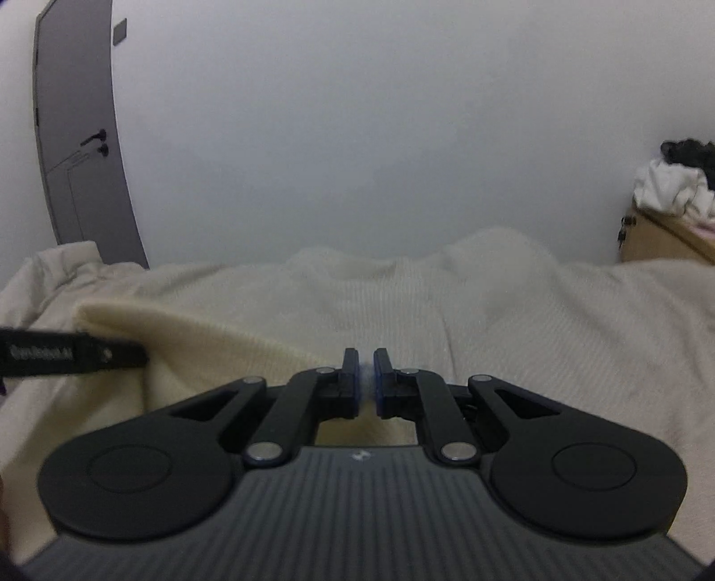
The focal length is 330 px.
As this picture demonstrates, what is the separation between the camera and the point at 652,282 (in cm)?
35.2

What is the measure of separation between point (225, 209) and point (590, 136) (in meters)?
1.116

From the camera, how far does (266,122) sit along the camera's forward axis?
0.843m

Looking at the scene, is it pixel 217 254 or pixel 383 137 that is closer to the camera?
pixel 383 137

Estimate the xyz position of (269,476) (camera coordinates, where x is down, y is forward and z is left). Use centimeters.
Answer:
(3.4, 5.0, 1.7)

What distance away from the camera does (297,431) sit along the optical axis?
67 millimetres

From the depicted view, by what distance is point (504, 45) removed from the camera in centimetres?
61.4

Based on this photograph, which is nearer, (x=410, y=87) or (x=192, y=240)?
(x=410, y=87)

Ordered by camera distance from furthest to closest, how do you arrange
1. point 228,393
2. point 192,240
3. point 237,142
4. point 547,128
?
point 192,240 > point 237,142 > point 547,128 > point 228,393

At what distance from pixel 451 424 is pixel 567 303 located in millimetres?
345

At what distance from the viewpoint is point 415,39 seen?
66.0cm

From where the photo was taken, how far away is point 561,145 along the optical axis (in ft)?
2.296

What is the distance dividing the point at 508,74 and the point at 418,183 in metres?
0.389

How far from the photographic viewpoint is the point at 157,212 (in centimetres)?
107.0

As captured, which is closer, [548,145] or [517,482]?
[517,482]

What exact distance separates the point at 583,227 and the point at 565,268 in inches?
20.89

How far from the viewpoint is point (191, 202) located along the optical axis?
40.02 inches

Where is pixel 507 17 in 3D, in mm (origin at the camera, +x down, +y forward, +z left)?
(-672, 570, -355)

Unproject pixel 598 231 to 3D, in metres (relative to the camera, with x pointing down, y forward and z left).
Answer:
(-0.154, 0.775, -0.664)

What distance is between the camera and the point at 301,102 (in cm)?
79.9

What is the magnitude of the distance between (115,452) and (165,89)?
1.239m

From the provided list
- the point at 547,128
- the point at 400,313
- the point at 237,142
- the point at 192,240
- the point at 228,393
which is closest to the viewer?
the point at 228,393

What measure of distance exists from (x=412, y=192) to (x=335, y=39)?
478 mm
